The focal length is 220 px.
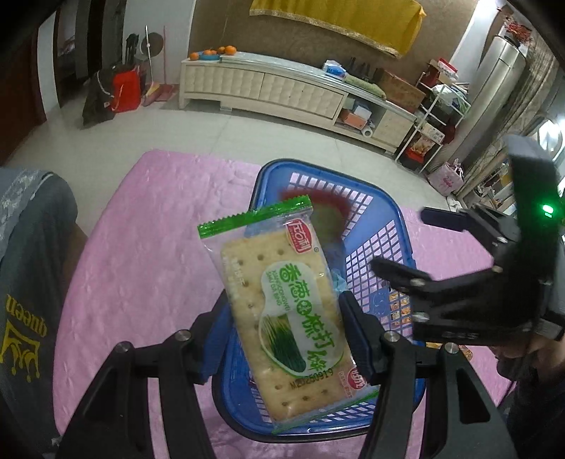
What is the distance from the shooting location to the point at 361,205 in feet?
0.88

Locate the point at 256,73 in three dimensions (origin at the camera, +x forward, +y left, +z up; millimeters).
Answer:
(1063, 184, 1021)

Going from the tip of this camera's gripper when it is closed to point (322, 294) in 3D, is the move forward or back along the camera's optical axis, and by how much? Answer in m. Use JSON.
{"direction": "back", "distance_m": 0.023}

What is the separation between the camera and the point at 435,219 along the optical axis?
0.560 ft

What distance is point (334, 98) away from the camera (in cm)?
119.8

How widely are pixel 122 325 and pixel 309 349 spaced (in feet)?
0.79

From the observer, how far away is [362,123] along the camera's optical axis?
4.415ft

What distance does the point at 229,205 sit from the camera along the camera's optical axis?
338mm

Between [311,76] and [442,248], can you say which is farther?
[311,76]

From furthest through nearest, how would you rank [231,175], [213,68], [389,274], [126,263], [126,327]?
1. [213,68]
2. [231,175]
3. [126,263]
4. [126,327]
5. [389,274]

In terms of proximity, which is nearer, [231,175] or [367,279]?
[367,279]

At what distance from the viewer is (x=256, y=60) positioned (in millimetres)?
1006

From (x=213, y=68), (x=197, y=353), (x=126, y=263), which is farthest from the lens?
(x=213, y=68)

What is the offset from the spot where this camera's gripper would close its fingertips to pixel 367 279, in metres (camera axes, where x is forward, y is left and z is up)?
(0.131, -0.105, -0.020)

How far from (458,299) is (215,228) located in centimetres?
15.0

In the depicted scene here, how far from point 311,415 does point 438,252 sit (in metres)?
0.49

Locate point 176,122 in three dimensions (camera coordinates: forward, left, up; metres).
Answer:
(1.124, 0.710, 0.739)

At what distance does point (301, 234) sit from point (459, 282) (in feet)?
0.34

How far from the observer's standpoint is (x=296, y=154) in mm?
1202

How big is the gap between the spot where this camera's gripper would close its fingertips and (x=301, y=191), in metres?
0.15

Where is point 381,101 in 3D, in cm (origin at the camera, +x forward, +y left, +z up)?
(116.4, -65.3, 92.3)

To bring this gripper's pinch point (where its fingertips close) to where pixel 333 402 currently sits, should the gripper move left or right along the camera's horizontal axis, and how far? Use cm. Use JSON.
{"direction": "right", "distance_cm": 2.5}

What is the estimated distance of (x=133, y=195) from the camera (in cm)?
29.6

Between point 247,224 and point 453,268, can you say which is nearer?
point 247,224

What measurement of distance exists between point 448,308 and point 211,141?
49.68 inches

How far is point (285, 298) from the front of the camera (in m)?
0.10

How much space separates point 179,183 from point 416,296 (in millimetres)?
368
